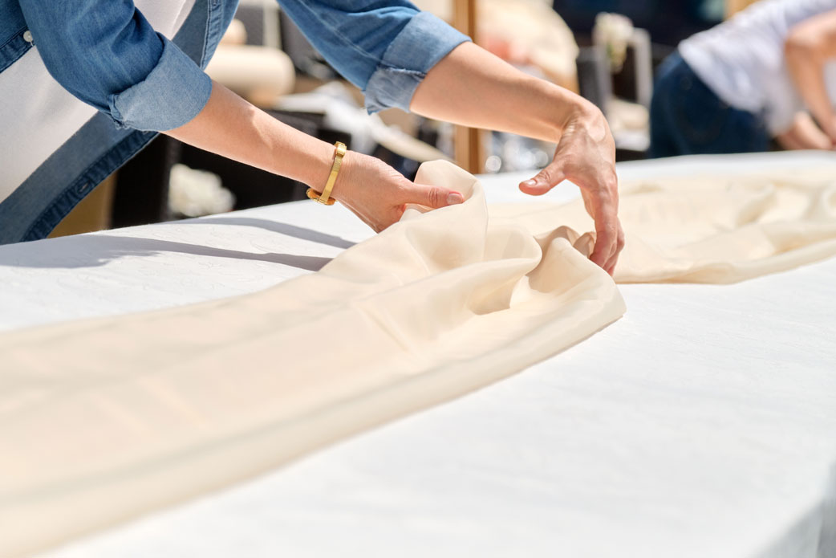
Query: Whats the length of the gold bangle bracelet
In m, please.
Result: 0.06 m
Query: What's the depth of the gold bangle bracelet in this frame (m)?
Result: 1.21 m
